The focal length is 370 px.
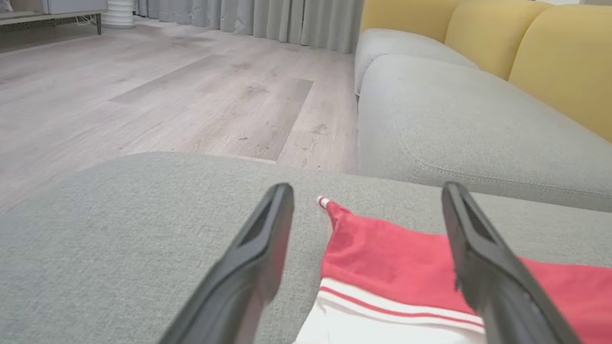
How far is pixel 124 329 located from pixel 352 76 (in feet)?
8.346

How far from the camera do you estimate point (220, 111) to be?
1.629 metres

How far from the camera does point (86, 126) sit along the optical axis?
1.342 m

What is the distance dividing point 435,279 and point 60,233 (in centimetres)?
26.4

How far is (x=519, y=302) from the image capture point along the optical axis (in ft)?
0.207

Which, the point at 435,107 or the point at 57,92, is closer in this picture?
the point at 435,107

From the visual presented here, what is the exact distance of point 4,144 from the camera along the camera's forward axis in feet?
3.840

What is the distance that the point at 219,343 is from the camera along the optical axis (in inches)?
2.54

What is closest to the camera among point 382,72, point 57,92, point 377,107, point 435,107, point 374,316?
point 374,316

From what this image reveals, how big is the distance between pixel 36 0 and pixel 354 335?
260.1cm

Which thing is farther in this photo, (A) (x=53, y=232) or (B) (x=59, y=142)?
(B) (x=59, y=142)

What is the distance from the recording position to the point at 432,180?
0.559 meters

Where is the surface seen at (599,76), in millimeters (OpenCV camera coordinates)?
(806, -265, 906)

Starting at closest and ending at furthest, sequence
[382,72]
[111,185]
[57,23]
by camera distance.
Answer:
[111,185], [382,72], [57,23]

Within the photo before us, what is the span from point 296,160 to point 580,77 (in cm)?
92.3

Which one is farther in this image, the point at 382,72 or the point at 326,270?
the point at 382,72

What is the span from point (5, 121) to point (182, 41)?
1.750 m

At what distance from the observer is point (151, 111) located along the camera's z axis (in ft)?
5.022

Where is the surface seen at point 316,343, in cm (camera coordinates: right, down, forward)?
(0.5, 8.4, 18.4)

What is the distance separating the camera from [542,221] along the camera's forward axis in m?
0.355

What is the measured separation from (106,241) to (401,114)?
2.022 ft

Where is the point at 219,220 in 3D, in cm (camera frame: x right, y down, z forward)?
(-6.7, 3.8, 30.9)

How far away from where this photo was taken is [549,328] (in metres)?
0.057
